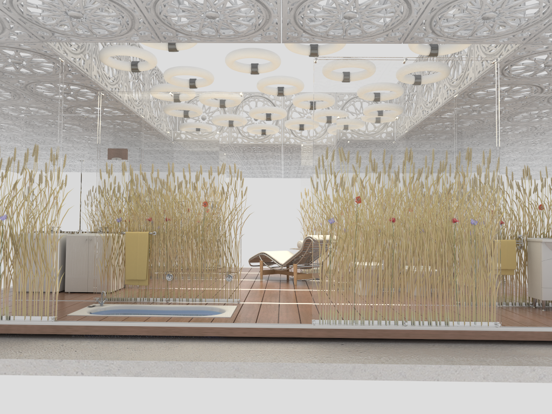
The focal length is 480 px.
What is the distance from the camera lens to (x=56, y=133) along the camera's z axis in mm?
4688

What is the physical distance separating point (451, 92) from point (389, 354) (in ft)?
8.35

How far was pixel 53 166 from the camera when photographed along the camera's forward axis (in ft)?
15.3

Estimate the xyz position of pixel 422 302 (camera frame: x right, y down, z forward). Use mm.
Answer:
(1404, 915, 4569)

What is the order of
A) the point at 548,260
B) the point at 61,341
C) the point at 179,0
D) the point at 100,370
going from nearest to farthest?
the point at 100,370 < the point at 61,341 < the point at 179,0 < the point at 548,260

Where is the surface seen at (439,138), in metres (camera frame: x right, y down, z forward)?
(1.58, -0.66, 4.63)

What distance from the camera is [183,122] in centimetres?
594

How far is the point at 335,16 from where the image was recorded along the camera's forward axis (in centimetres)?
421

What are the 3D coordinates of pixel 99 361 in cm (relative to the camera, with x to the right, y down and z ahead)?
(-145, 127, 392)

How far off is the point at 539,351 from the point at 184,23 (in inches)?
173

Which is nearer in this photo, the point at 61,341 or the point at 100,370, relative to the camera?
the point at 100,370

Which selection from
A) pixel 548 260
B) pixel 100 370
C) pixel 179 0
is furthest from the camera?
pixel 548 260

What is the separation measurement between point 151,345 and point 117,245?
187 centimetres

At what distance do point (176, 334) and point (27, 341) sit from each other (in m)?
1.39

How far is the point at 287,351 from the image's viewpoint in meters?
4.24

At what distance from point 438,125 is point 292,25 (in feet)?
5.55

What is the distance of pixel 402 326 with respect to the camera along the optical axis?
4.58 metres

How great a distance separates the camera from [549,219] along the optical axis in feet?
19.1

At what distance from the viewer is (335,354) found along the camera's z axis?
4151 mm

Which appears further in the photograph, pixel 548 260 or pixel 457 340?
pixel 548 260

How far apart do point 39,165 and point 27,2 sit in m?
1.49

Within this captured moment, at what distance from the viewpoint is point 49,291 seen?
15.2 ft

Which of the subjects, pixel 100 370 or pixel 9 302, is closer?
pixel 100 370
